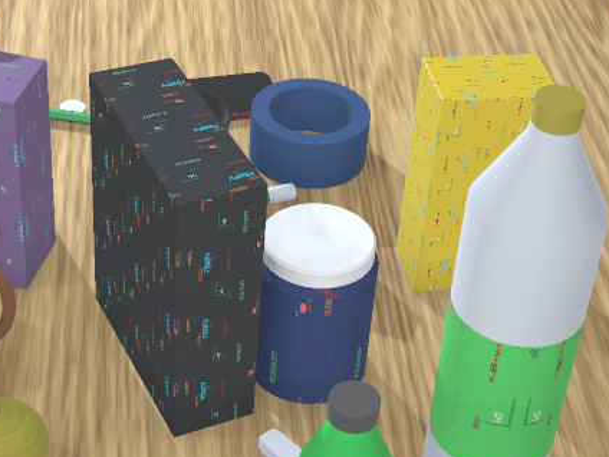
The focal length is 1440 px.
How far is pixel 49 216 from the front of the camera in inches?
45.69

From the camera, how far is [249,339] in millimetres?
1000

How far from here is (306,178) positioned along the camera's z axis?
1266mm

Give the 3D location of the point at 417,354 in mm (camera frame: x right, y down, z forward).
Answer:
(87, 97, 1112)

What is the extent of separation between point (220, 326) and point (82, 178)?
1.090 ft

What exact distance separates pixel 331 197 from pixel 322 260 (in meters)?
0.277

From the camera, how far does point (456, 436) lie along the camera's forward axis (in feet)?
3.153

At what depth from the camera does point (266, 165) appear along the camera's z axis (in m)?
1.276

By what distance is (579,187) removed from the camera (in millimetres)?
846

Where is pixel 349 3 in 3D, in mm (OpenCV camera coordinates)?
(48, -241, 1542)

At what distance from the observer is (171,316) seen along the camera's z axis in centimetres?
96.3

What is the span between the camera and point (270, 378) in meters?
1.050

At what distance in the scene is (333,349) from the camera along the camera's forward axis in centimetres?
102.4

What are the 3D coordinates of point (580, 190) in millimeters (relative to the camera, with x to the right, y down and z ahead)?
(164, -23, 847)
